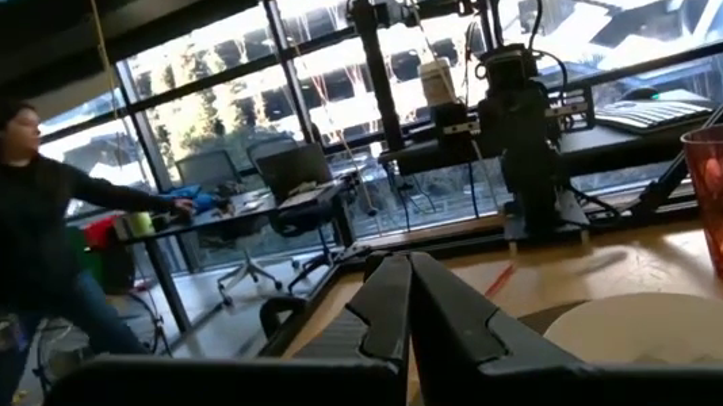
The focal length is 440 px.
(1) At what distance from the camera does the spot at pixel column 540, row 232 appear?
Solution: Around 0.70 meters.
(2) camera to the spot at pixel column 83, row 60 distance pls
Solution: Around 3.86 meters.
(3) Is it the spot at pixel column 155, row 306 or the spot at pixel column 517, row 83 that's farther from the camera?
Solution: The spot at pixel column 155, row 306.
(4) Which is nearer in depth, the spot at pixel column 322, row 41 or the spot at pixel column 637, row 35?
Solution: The spot at pixel column 637, row 35.
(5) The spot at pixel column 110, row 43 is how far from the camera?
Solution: Around 3.79 meters.
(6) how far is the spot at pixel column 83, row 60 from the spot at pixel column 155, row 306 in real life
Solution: Around 2.26 meters.
